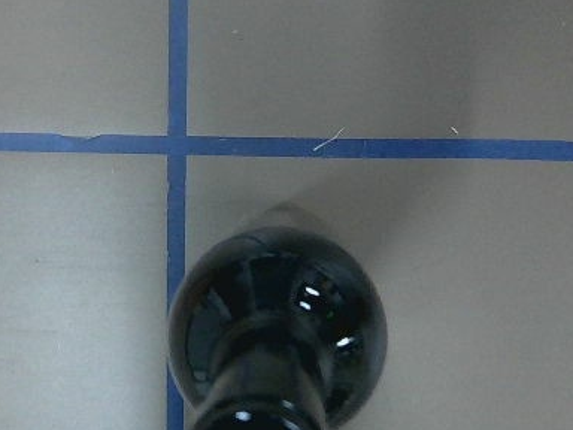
How far is point 199,206 from me, looking through this camera? In millimetres, please. Roughly is fine.
=> Roughly 369 millimeters.
distance camera point 423,384
In millimetres, please. Roughly is fine.
=> Roughly 370 millimeters.
What is the depth value of point 452,412? In millimetres, please. Roughly is fine.
=> Roughly 371 millimeters.
Depth of point 105,66 from the viewer? In millimetres, please. Roughly is fine.
=> Roughly 365 millimeters.
distance camera point 135,421
In millimetres, please. Roughly is fine.
=> Roughly 381 millimeters.
What's the distance between point 199,206 and point 135,421? In millimetres, please. Roughly is fine.
=> Roughly 128 millimeters.
Depth estimate for point 349,385, please. In millimetres, please. Roughly is fine.
=> Roughly 210 millimeters.
